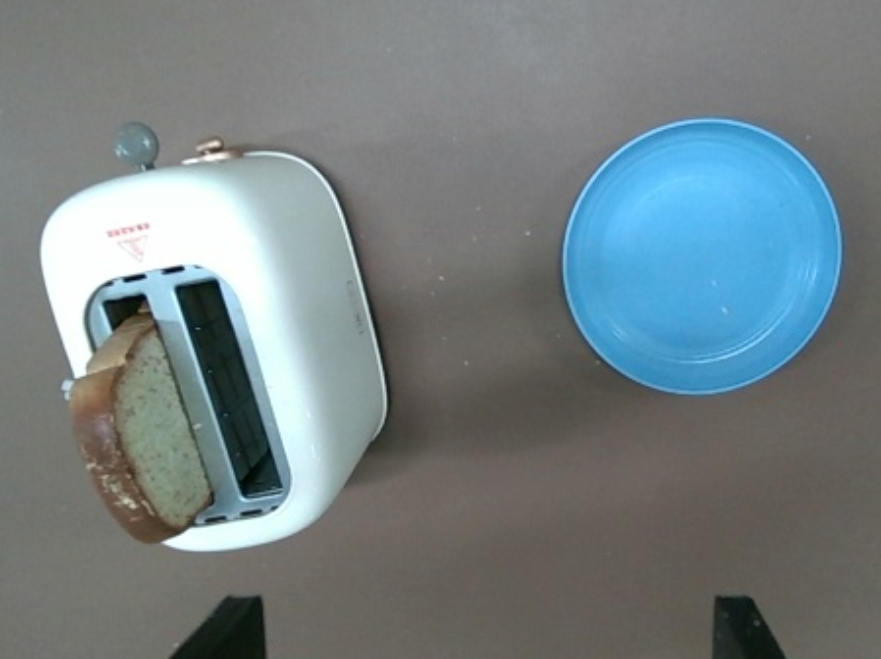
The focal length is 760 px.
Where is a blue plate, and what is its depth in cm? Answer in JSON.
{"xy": [701, 242], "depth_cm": 55.1}
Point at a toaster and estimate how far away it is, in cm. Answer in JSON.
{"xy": [226, 242], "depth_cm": 40.1}
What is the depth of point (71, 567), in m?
0.633
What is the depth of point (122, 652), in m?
0.654
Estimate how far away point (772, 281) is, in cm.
55.6
